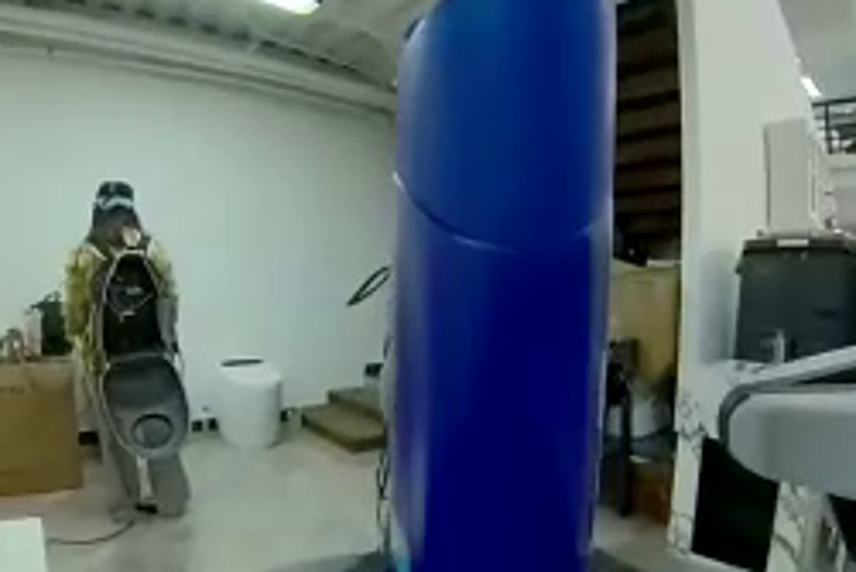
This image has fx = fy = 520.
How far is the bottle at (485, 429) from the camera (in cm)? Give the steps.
True size ~ 2.8 cm
Opposite edges: (392, 426), (598, 433)
Size in the image = sqrt((598 - 392)**2 + (433 - 426)**2) = 206 px
Distance = focal length * true size / size in the image = 520 * 2.8 / 206 = 7.1 cm
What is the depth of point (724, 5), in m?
2.498
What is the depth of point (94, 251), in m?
1.793
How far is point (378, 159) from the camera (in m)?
4.206
